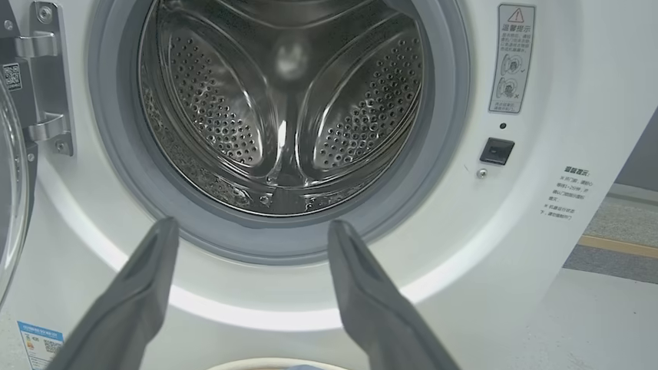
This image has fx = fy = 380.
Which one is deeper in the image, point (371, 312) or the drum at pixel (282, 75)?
the drum at pixel (282, 75)

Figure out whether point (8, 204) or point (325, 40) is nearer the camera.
point (8, 204)

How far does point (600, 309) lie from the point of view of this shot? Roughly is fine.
~41 in

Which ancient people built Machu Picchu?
The Inca

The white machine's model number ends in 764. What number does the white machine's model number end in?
764

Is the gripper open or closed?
The gripper is open.

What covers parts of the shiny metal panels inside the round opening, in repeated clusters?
Holes

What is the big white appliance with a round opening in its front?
Washer

